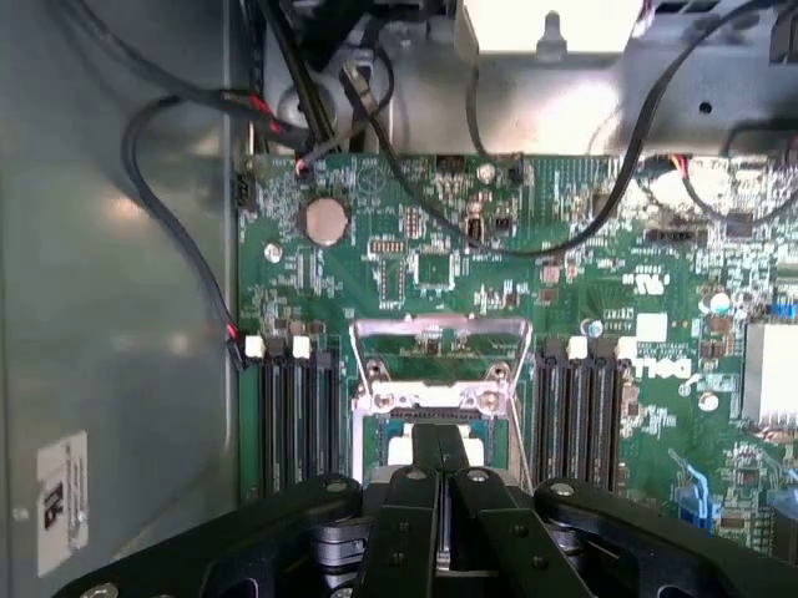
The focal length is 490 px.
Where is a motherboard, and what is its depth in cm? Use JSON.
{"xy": [621, 364], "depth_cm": 20.2}
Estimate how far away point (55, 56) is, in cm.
11.4
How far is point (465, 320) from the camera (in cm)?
21.9
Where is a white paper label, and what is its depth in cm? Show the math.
Location: (62, 461)
Opposite edges: (62, 439), (62, 562)
Size in the image = 562 - 439 = 123 px
Actual size ≈ 3.1 cm
Depth = focal length × actual size / size in the image = 490 × 3.1 / 123 = 12.3 cm
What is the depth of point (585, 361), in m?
0.21
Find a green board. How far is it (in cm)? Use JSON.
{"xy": [630, 285], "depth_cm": 21.4}
